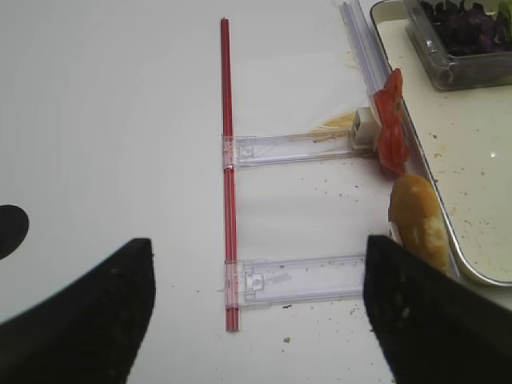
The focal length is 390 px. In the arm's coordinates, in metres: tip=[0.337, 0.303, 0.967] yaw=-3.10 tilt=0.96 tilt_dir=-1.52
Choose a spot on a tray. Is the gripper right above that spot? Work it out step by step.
Tray: pixel (459, 131)
Where the gripper would land: (261, 367)
Offset right in the image ≈ 0.207 m
Offset up in the image ≈ 0.217 m
Image right, in the arm's axes = (cos(yaw), sin(yaw)) = (cos(-3.10), sin(-3.10)) = (-0.999, -0.042)
Image up, in the arm's axes = (-sin(yaw), cos(yaw)) = (0.042, -0.999)
Move = offset right * image right + offset up * image up = 0.207 * (-0.999, -0.042) + 0.217 * (0.042, -0.999) = (-0.198, -0.225) m
New position = tip + move = (0.337, 0.303) + (-0.198, -0.225) = (0.139, 0.078) m
Length of the move = sqrt((-0.198)^2 + (-0.225)^2) = 0.300 m
Lined up (within 0.02 m)? 0.300 >= 0.02, so no
